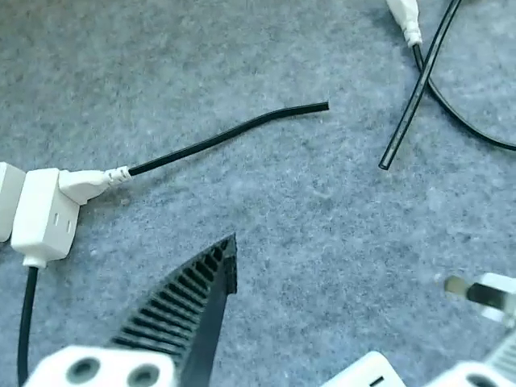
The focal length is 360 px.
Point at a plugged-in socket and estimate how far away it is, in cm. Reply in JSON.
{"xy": [47, 214], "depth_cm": 20.3}
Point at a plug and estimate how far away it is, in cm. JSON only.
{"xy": [11, 176], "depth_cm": 23.6}
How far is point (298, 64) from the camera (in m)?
0.236
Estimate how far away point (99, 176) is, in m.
0.216
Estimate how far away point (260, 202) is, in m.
0.210
